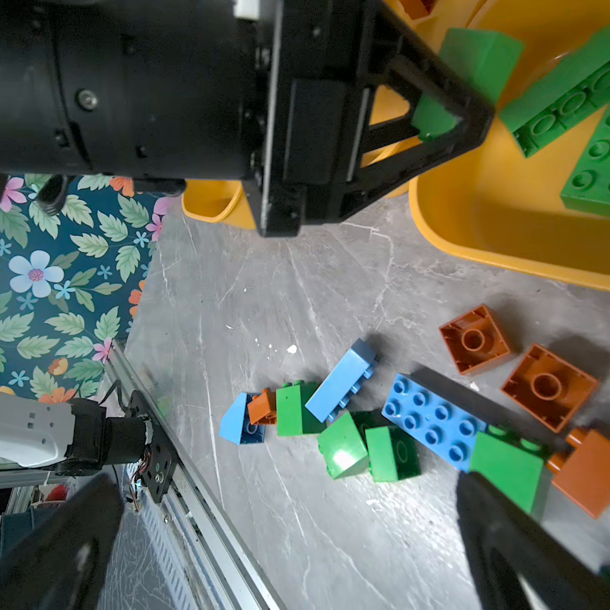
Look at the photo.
Were the green brick at (392,448) moved across to the gripper's other side, would it appear left of the gripper in the image?
yes
To group a napkin with the blue brick at (443,426), which side of the photo, left or right, should it be placed on?
right
